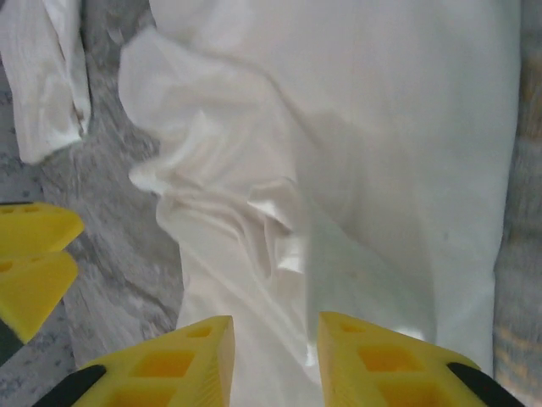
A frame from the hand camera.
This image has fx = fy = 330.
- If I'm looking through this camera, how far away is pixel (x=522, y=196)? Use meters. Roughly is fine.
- About 0.13 meters.
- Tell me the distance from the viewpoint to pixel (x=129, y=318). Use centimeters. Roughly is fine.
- About 41 centimeters.
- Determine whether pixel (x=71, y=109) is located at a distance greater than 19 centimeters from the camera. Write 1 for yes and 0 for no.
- 1
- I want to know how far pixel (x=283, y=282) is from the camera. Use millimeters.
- About 177 millimeters.
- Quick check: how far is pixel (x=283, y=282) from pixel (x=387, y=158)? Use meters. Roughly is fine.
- About 0.08 meters.
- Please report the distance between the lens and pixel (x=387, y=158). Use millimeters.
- About 167 millimeters.
